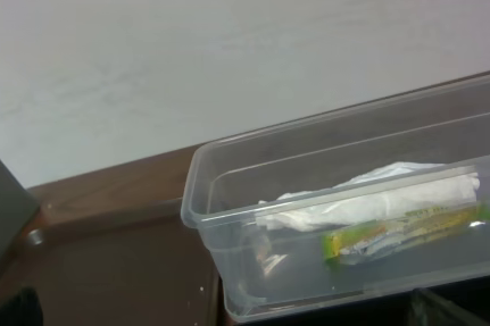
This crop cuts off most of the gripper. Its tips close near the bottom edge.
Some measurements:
the white tissue near 453,191 distance (gripper tips)	30.6 centimeters
